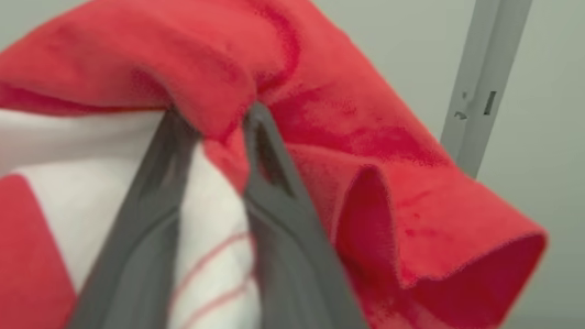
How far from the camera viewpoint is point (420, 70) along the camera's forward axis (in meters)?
0.60

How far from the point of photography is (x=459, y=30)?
585 millimetres

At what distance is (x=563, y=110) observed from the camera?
0.64m

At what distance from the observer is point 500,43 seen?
0.59 m

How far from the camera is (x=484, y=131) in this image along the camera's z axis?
647 millimetres

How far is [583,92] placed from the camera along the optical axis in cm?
63.5

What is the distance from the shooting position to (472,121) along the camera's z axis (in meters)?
0.64

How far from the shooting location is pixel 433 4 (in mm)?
567

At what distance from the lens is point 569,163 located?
68.0 cm
